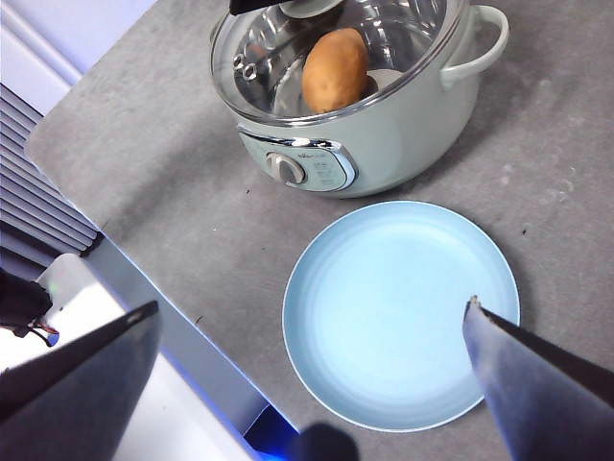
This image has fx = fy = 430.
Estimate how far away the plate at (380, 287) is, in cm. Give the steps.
Real size ~ 19.8 cm
Edges: (346, 418), (448, 209)
Size in pixels = sqrt((448 - 346)**2 + (418 - 209)**2) = 233 px
Distance from the camera = focal length * real size / size in pixels = 430 * 19.8 / 233 = 36.5 cm
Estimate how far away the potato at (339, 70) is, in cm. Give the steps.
Real size ~ 6.1 cm
Edges: (303, 70), (366, 70)
Size in pixels = 366 - 303 = 63 px
Distance from the camera = focal length * real size / size in pixels = 430 * 6.1 / 63 = 41.6 cm
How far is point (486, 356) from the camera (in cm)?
11.8
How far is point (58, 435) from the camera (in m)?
0.084
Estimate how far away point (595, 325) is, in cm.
32.9
